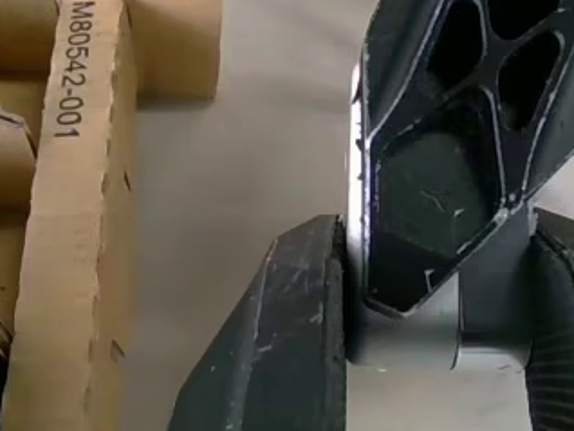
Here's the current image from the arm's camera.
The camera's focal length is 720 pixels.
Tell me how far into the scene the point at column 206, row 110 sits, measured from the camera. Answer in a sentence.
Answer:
The point at column 206, row 110 appears at a camera distance of 22.2 cm.
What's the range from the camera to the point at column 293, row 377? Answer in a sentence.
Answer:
The point at column 293, row 377 lies at roughly 6.4 cm from the camera.
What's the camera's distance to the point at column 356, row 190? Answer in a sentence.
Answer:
The z-distance from the camera to the point at column 356, row 190 is 8.6 cm.
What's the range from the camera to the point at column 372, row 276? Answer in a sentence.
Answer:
Looking through the camera, the point at column 372, row 276 is about 8.1 cm away.
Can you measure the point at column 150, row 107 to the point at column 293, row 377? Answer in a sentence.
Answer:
In the real scene, the point at column 150, row 107 and the point at column 293, row 377 are separated by 16.9 cm, point to point.
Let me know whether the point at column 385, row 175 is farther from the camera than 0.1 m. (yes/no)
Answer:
No
